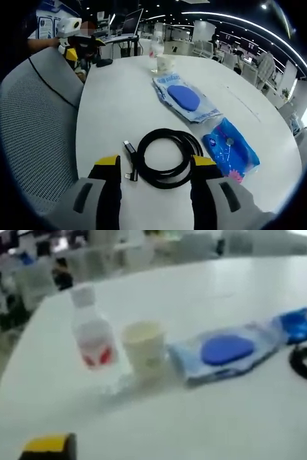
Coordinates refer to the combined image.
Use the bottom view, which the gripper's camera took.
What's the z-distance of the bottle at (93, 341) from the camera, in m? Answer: 0.287
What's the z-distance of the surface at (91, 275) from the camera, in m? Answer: 2.096
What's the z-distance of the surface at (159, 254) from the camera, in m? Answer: 3.131
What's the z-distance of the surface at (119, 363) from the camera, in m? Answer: 0.413
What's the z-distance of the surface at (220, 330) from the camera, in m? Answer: 0.435
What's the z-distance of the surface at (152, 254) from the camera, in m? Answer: 3.124
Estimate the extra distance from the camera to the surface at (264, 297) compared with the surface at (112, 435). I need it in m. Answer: 0.345
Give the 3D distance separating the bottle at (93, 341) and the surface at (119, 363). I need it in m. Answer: 0.134
